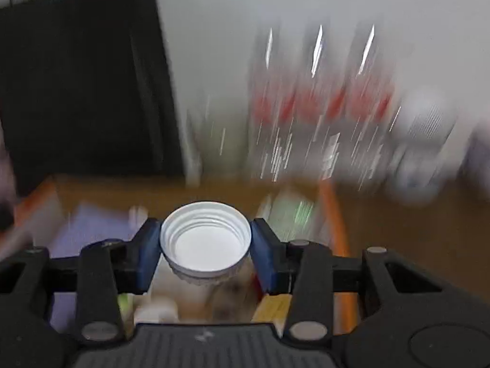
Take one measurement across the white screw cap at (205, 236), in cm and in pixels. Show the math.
True span ≈ 3.2 cm
Opposite edges: (205, 201), (205, 283)
Span in the image = 283 − 201 = 82 px
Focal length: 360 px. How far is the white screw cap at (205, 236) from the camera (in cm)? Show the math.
Distance = focal length × true span / span in the image = 360 × 3.2 / 82 = 14.0 cm
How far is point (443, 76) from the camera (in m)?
0.42
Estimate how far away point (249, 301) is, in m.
0.30
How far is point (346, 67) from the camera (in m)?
0.42
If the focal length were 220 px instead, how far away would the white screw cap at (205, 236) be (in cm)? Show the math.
Distance = focal length × true span / span in the image = 220 × 3.2 / 82 = 8.6 cm
